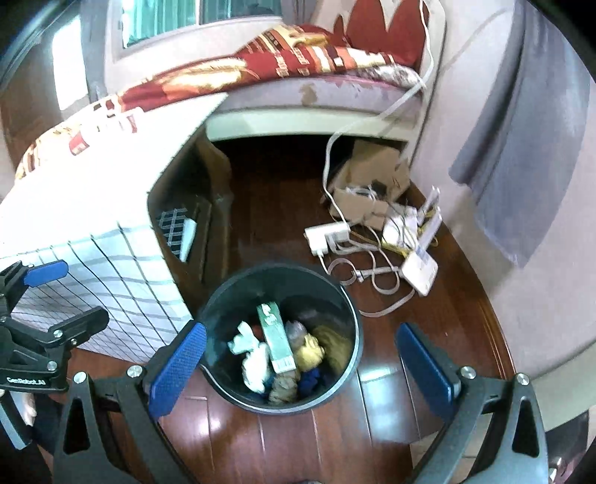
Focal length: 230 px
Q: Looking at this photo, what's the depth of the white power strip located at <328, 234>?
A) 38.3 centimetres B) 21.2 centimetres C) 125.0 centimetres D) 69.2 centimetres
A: D
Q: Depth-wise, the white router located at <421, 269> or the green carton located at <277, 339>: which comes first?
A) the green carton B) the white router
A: A
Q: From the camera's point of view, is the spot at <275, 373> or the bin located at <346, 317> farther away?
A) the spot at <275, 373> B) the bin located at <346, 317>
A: A
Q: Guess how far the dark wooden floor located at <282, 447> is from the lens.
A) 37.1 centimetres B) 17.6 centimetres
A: A
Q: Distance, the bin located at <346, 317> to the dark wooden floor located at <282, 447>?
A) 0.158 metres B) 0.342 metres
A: B
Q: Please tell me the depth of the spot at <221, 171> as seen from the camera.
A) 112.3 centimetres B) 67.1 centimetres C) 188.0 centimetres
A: B
